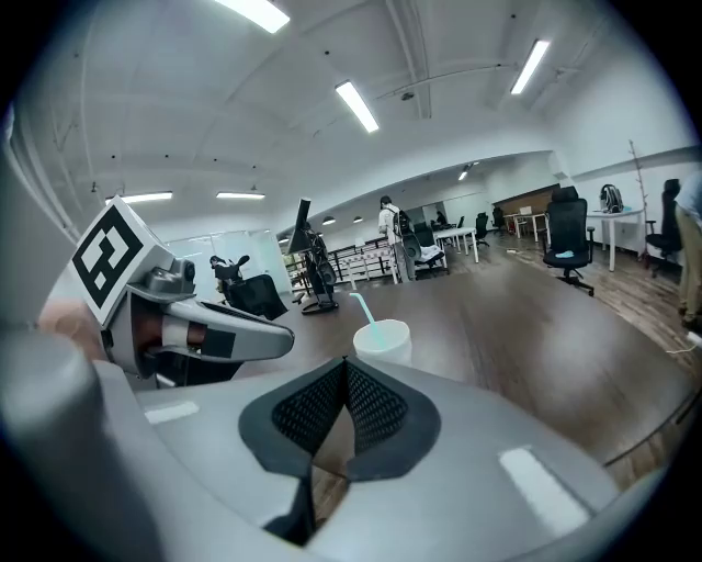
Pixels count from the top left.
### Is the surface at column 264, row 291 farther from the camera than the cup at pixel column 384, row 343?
yep

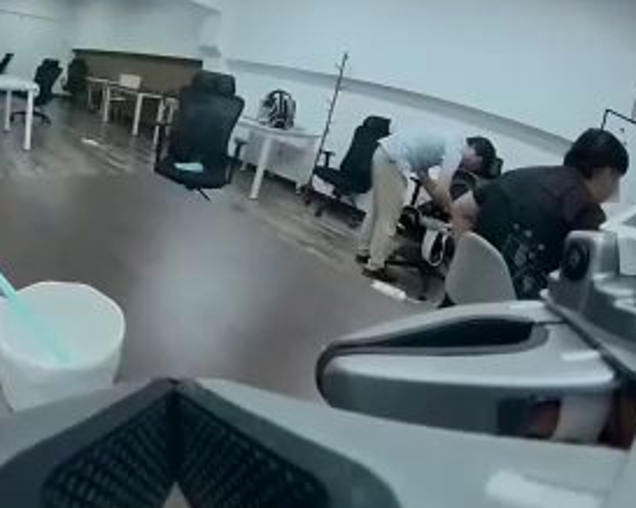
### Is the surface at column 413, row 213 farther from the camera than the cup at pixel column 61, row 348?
yep

